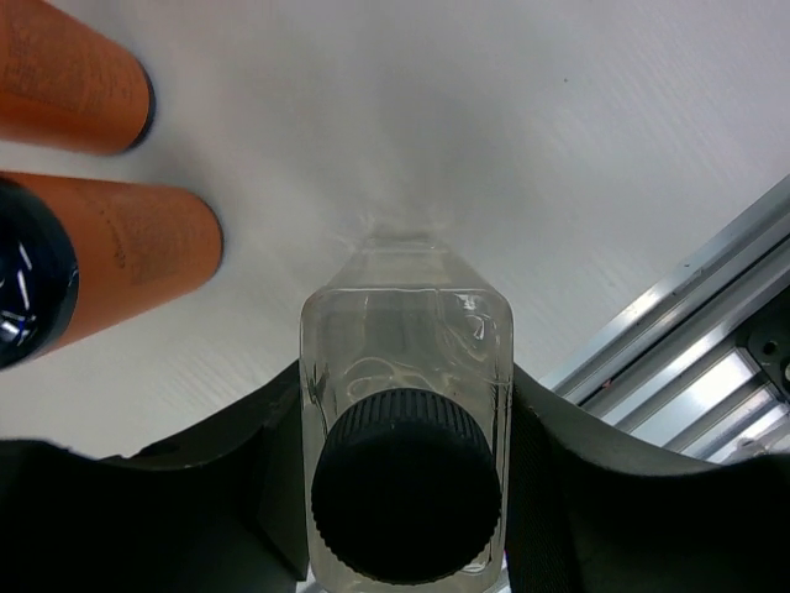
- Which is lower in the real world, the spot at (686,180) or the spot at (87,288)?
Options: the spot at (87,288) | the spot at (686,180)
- the spot at (686,180)
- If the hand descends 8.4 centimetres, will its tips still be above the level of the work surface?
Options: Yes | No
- Yes
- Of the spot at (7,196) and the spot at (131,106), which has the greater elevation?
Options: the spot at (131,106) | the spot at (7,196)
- the spot at (7,196)
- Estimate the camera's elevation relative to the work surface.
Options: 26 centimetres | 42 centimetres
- 26 centimetres
